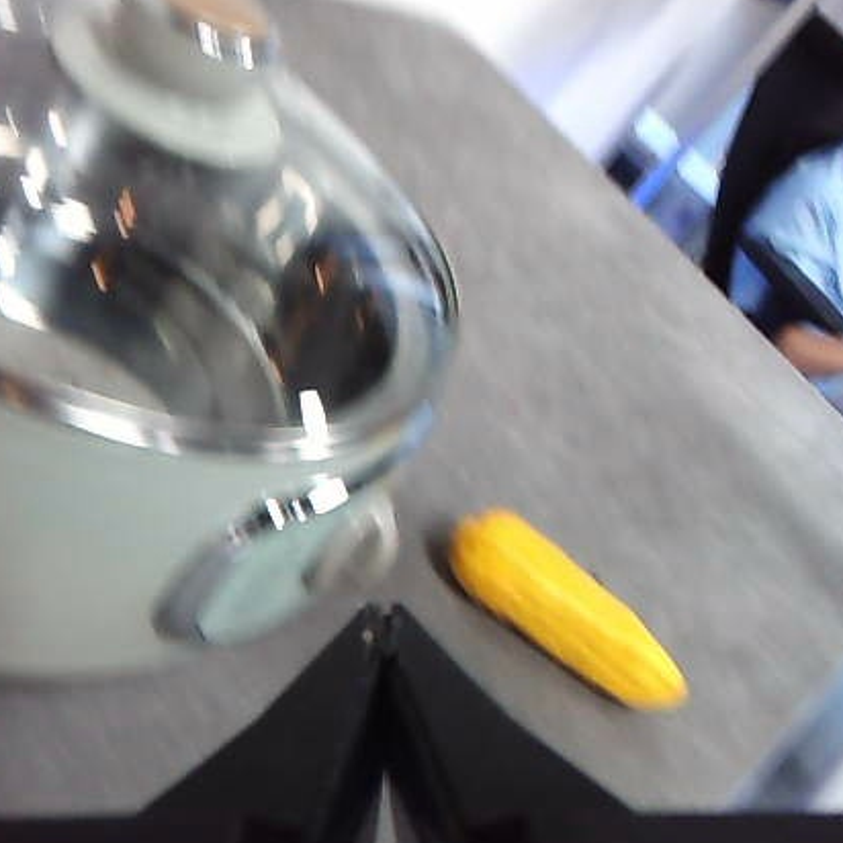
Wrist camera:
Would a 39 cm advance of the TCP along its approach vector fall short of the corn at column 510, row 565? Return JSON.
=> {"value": false}
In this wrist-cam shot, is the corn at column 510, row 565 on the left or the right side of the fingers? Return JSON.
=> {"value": "right"}
